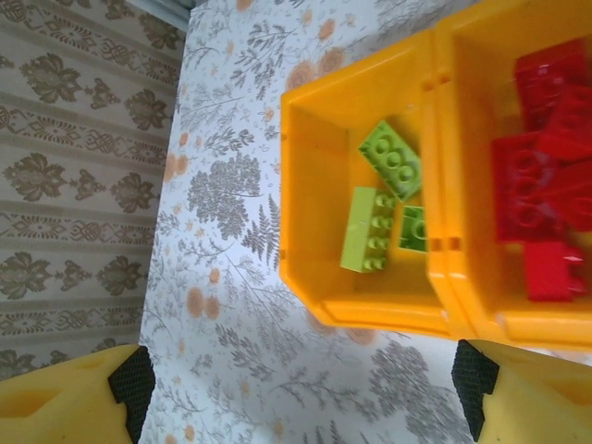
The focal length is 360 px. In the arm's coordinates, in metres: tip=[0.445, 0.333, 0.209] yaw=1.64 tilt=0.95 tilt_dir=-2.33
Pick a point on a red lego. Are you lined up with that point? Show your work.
Red lego: at (551, 263)
Going straight down, the gripper lands at: (480, 324)
Error right in the picture ≈ 0.034 m
Error up in the picture ≈ 0.031 m
Picture right, in the arm's axes = (cos(yaw), sin(yaw)) = (cos(1.64), sin(1.64)) = (-0.069, 0.998)
Picture up, in the arm's axes = (-sin(yaw), cos(yaw)) = (-0.998, -0.069)
Move = error right × picture right + error up × picture up = 0.034 × (-0.069, 0.998) + 0.031 × (-0.998, -0.069) = (-0.033, 0.032) m
Target = tip + move = (0.445, 0.333) + (-0.033, 0.032) = (0.412, 0.365) m
Distance to move = √((-0.033)² + 0.032²) = 0.046 m
Lined up (within 0.02 m)? 0.046 ≥ 0.02, so no
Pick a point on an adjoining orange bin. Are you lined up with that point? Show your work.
Adjoining orange bin: at (329, 115)
Going straight down, the gripper lands at: (480, 324)
Error right in the picture ≈ -0.096 m
Error up in the picture ≈ 0.160 m
Picture right, in the arm's axes = (cos(yaw), sin(yaw)) = (cos(1.64), sin(1.64)) = (-0.069, 0.998)
Picture up, in the arm's axes = (-sin(yaw), cos(yaw)) = (-0.998, -0.069)
Move = error right × picture right + error up × picture up = -0.096 × (-0.069, 0.998) + 0.160 × (-0.998, -0.069) = (-0.153, -0.107) m
Target = tip + move = (0.445, 0.333) + (-0.153, -0.107) = (0.292, 0.226) m
Distance to move = √((-0.153)² + (-0.107)²) = 0.187 m
Lined up (within 0.02 m)? 0.187 ≥ 0.02, so no
